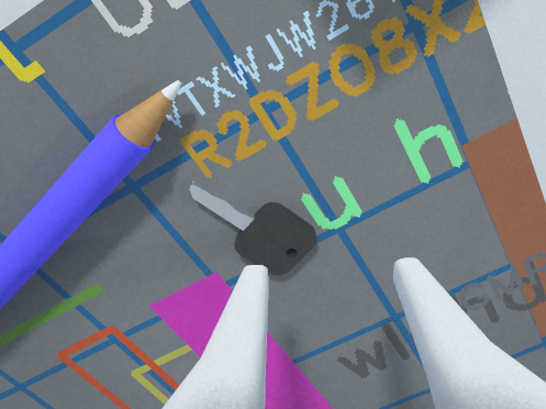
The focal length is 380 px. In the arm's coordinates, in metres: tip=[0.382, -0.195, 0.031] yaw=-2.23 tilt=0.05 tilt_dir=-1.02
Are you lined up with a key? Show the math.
Key: at (263, 231)
Where the gripper would land: (318, 208)
Gap right in the image ≈ -0.019 m
Gap up in the image ≈ -0.005 m
Image right, in the arm's axes = (cos(yaw), sin(yaw)) = (cos(-2.23), sin(-2.23)) = (-0.612, -0.790)
Image up, in the arm's axes = (-sin(yaw), cos(yaw)) = (0.790, -0.612)
Move = gap right · image right + gap up · image up = -0.019 · (-0.612, -0.790) + (-0.005) · (0.790, -0.612) = (0.008, 0.018) m
Target = tip + move = (0.382, -0.195) + (0.008, 0.018) = (0.390, -0.177) m
Distance to move = √(0.008² + 0.018²) = 0.01970 m
Lined up (within 0.02 m)? 0.01970 < 0.02, so yes
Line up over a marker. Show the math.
Marker: at (42, 231)
Where the gripper would land: (318, 208)
Gap right in the image ≈ -0.083 m
Gap up in the image ≈ 0.006 m (as if seen from straight overhead; perspective puts the point's pixel below the landing spot)
Image right, in the arm's axes = (cos(yaw), sin(yaw)) = (cos(-2.23), sin(-2.23)) = (-0.612, -0.790)
Image up, in the arm's axes = (-sin(yaw), cos(yaw)) = (0.790, -0.612)
Move = gap right · image right + gap up · image up = -0.083 · (-0.612, -0.790) + 0.006 · (0.790, -0.612) = (0.056, 0.062) m
Target = tip + move = (0.382, -0.195) + (0.056, 0.062) = (0.438, -0.133) m
Distance to move = √(0.056² + 0.062²) = 0.084 m
Lined up before the move (within 0.02 m)? 0.084 ≥ 0.02, so no
